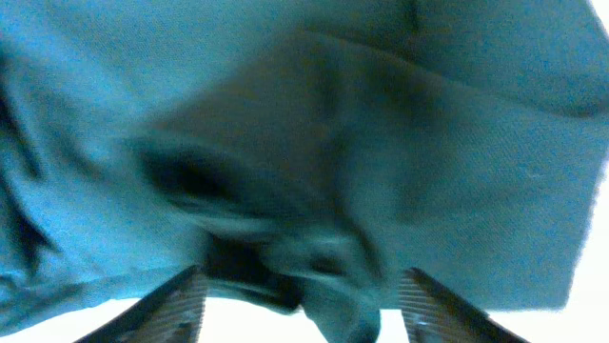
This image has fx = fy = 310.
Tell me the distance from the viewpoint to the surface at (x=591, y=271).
The camera is 15.7 cm from the surface at (x=591, y=271).

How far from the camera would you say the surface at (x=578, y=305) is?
Roughly 16.5 cm.

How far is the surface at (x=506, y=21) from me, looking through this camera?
Depth: 11.0 cm.

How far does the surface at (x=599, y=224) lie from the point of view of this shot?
Somewhere near 14.5 cm.

